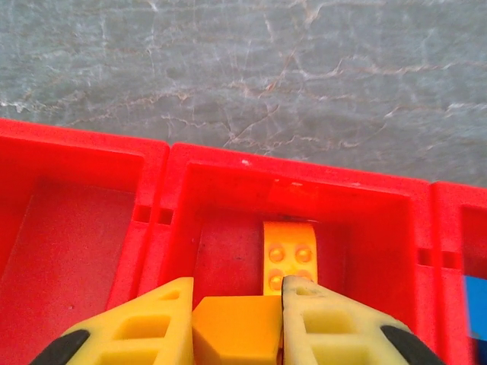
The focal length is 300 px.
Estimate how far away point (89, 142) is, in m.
0.137
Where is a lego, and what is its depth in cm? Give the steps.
Location: (290, 242)
Edge pixels: (263, 258), (316, 258)
Span in the image = 316 - 263 = 53 px
True span: about 3.2 cm
Distance = focal length * true span / span in the image = 300 * 3.2 / 53 = 18.1 cm
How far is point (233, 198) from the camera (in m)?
0.174
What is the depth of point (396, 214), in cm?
14.0
